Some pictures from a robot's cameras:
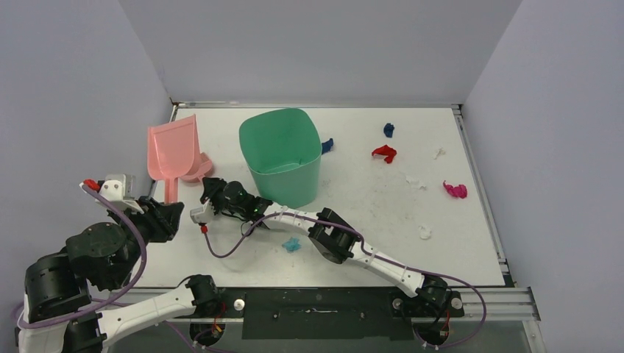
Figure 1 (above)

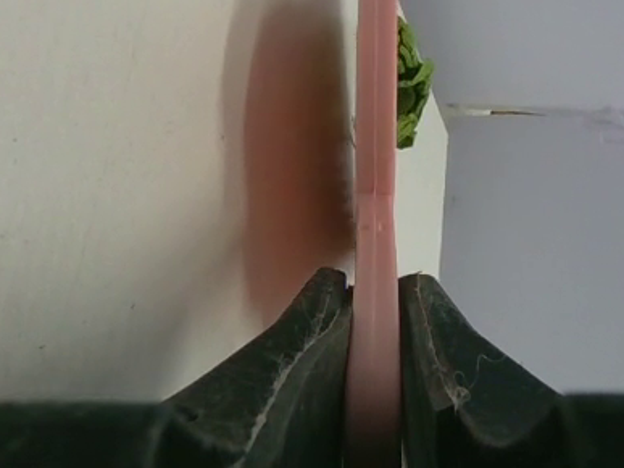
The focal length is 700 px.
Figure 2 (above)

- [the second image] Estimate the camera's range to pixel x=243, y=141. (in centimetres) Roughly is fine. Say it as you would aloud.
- eighteen centimetres
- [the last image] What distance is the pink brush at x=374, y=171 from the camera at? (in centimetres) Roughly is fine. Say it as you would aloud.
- fifteen centimetres
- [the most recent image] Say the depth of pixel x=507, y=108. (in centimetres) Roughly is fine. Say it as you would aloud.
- fifty-six centimetres
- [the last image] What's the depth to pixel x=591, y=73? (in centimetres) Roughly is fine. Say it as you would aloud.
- forty-nine centimetres
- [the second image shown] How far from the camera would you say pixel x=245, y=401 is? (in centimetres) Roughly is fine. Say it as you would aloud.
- eight centimetres
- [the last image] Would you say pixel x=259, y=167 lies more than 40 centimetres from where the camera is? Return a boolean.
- false
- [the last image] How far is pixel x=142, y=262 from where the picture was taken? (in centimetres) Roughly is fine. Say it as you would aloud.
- fourteen centimetres
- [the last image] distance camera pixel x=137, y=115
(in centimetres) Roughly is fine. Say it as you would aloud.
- fourteen centimetres
